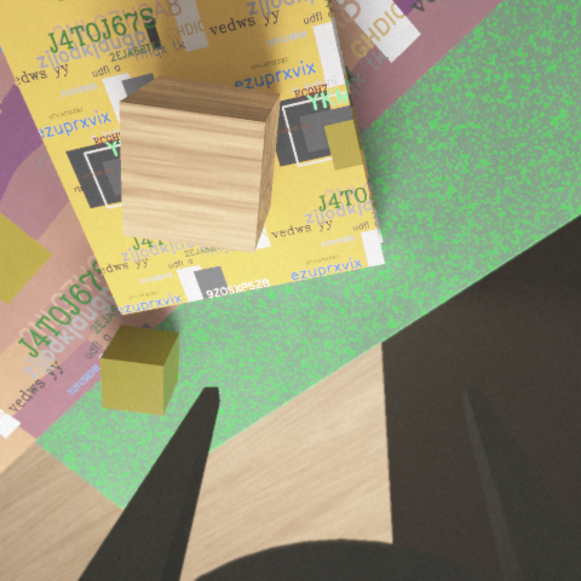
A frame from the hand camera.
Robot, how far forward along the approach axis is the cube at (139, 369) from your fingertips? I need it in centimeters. Close to 12.8 centimeters.
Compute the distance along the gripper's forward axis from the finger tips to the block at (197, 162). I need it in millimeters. Still 85 millimeters.
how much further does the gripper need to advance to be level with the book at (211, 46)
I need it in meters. 0.137 meters along the approach axis.
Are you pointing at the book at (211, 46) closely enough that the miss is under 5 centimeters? no
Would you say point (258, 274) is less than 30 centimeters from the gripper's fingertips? yes
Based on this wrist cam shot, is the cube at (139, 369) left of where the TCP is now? yes
